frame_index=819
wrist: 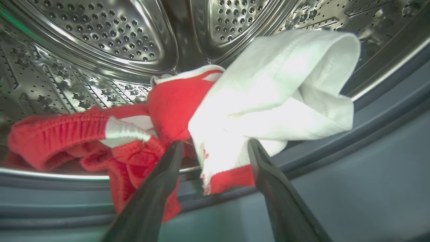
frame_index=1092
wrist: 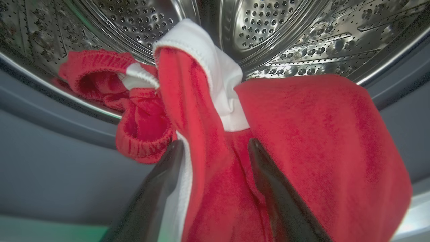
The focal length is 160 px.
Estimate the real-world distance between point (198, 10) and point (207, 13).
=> approx. 16 mm
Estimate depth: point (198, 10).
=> approx. 296 mm
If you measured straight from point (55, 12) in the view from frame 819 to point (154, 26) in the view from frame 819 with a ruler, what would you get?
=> approx. 146 mm
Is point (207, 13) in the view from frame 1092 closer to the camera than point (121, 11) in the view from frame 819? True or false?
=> false
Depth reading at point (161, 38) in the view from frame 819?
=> approx. 293 mm
